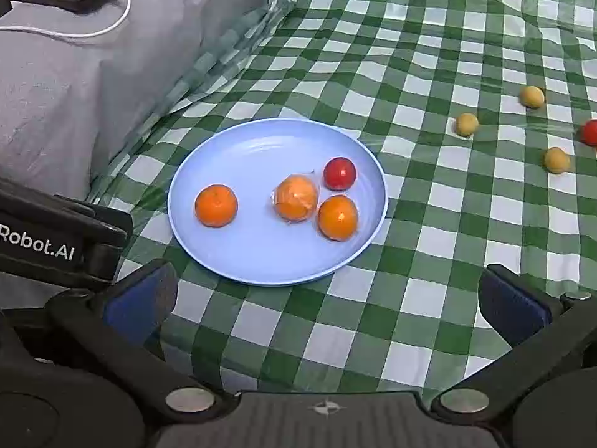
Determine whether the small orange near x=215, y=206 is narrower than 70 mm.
Yes
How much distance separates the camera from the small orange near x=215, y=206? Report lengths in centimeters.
The depth is 39.7 cm.
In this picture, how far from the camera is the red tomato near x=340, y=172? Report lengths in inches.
Looks like 17.0 in.
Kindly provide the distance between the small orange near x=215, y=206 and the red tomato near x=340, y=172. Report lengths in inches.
About 4.6 in.
